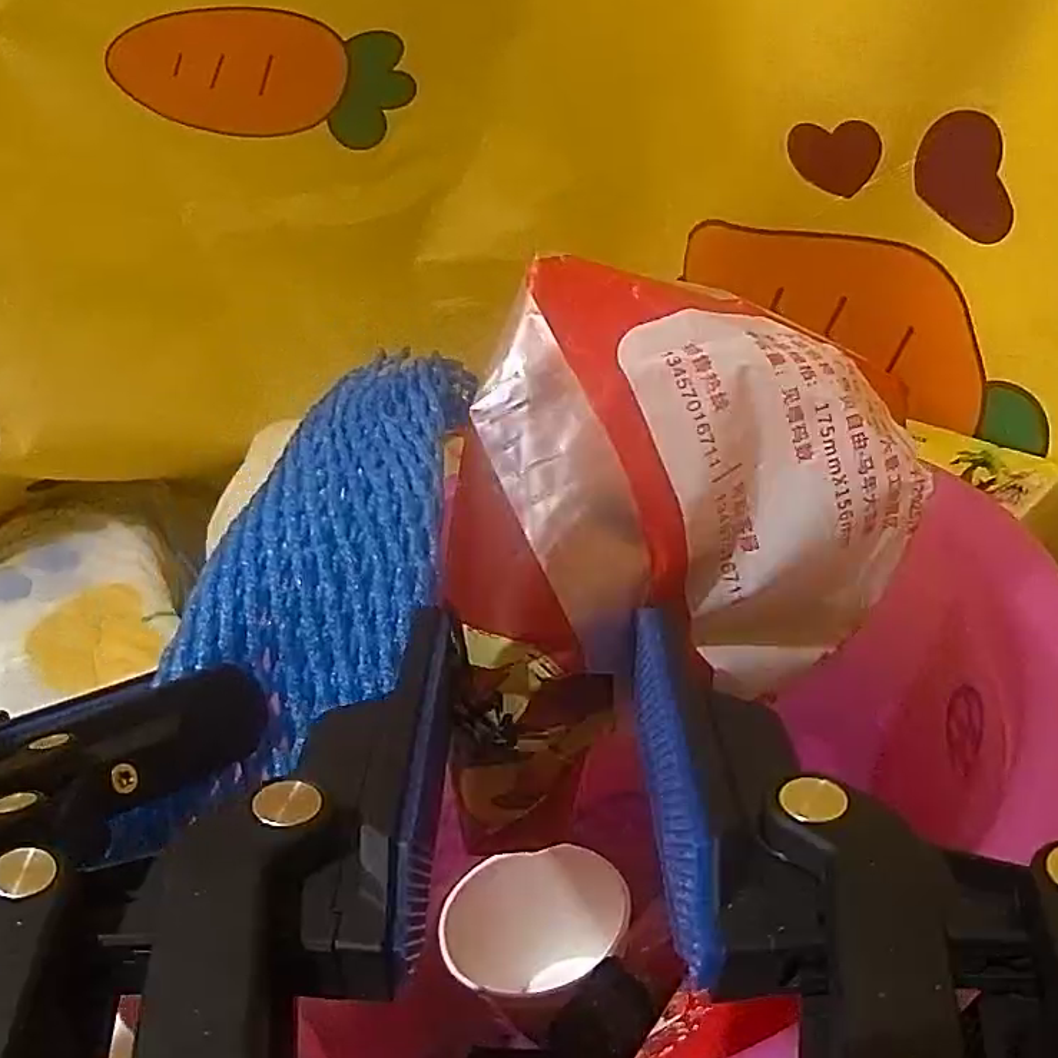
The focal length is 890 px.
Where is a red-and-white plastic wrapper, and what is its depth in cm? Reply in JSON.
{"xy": [663, 445], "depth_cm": 11.6}
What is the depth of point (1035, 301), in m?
0.285
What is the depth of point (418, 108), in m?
0.473
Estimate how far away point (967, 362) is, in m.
0.327
